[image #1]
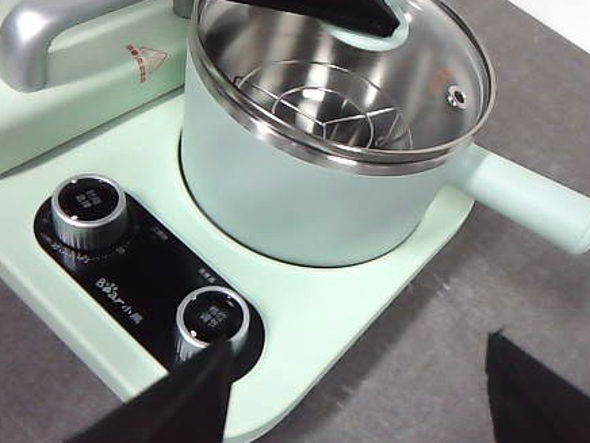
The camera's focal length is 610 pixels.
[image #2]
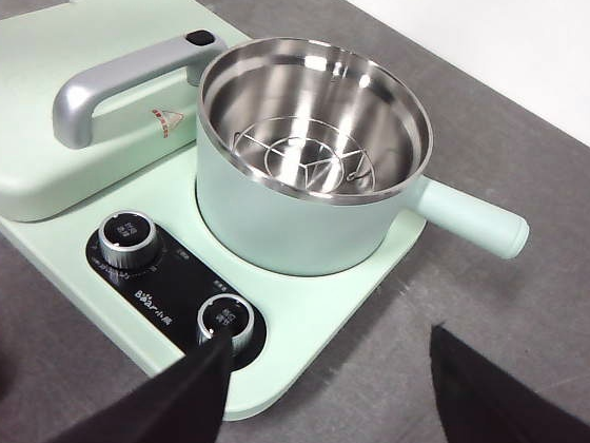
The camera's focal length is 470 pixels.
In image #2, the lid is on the left.
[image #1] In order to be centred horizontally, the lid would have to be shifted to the left.
